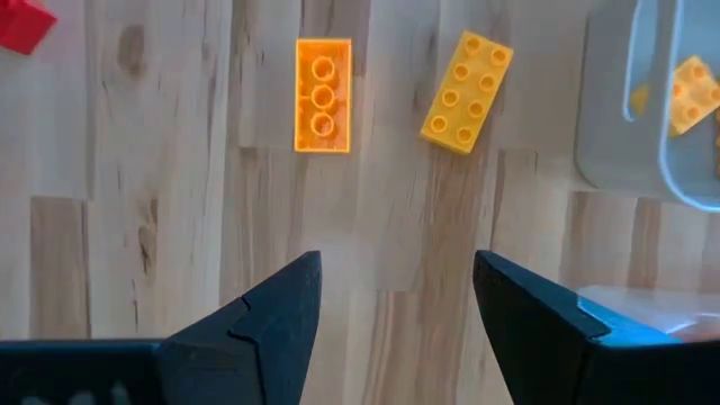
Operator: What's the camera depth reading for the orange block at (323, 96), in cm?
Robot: 21.4 centimetres
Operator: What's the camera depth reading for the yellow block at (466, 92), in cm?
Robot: 21.3 centimetres
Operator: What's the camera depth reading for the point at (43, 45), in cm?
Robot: 23.5 centimetres
